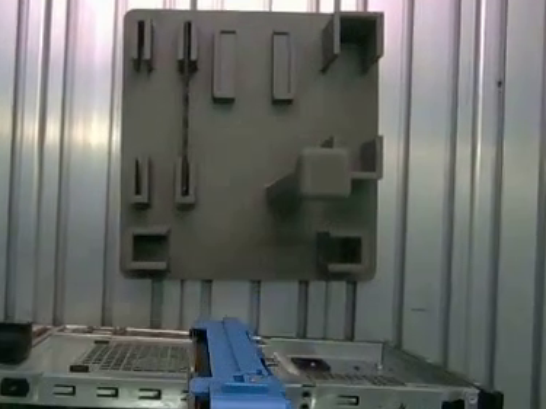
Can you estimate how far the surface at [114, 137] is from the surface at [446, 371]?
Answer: Approx. 30.4 centimeters
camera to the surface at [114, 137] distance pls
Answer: Approx. 46.9 centimeters
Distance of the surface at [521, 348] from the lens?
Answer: Approx. 50.4 centimeters
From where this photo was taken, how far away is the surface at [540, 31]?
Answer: Approx. 52.8 centimeters
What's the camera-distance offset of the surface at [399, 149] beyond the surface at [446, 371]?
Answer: Approx. 13.0 centimeters
